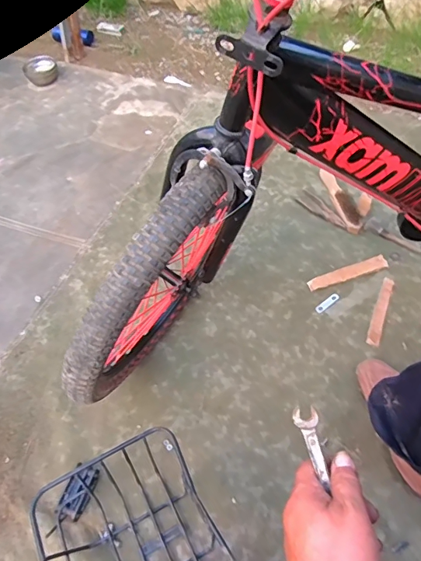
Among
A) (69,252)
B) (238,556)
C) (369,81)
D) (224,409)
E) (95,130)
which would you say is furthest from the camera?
(95,130)

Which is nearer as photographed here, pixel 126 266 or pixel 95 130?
pixel 126 266

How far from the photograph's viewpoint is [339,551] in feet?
1.013

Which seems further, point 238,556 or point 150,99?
point 150,99

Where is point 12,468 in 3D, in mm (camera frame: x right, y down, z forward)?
(-363, 346, 801)

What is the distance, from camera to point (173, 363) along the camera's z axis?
0.923 meters

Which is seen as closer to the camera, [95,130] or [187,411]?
[187,411]

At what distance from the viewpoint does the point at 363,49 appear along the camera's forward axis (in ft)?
5.467

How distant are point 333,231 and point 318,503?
866 mm

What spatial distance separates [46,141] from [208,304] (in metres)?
0.824

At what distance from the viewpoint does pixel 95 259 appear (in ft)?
3.618

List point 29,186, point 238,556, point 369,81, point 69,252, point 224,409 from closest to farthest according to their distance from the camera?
point 369,81 → point 238,556 → point 224,409 → point 69,252 → point 29,186

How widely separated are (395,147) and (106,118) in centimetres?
113.8

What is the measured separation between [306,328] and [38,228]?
747 mm

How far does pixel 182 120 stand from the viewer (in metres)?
1.435

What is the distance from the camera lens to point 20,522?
759mm

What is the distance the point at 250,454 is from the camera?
0.799 m

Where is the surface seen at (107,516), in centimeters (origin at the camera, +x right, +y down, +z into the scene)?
(-17.7, 40.5, 74.9)

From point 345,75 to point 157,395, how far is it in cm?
66.9

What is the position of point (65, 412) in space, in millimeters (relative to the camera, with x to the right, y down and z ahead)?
(-286, 261, 861)

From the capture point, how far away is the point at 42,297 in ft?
3.418

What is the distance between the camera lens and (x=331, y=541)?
315mm

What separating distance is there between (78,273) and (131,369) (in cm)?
34.3
